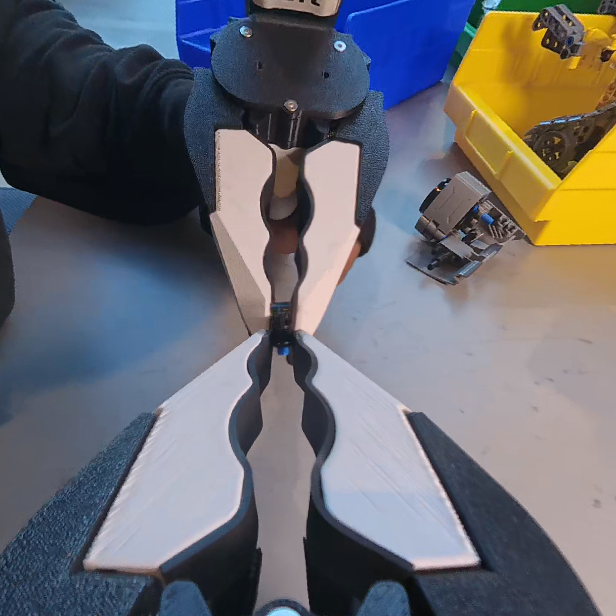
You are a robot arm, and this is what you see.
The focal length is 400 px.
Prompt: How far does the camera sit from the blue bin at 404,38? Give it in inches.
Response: That's 17.9 inches.

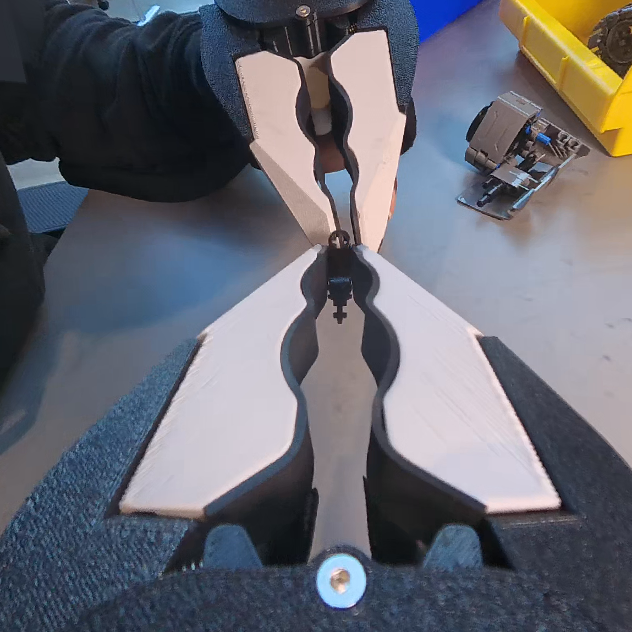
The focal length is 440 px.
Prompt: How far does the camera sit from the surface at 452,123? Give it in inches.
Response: That's 13.6 inches.

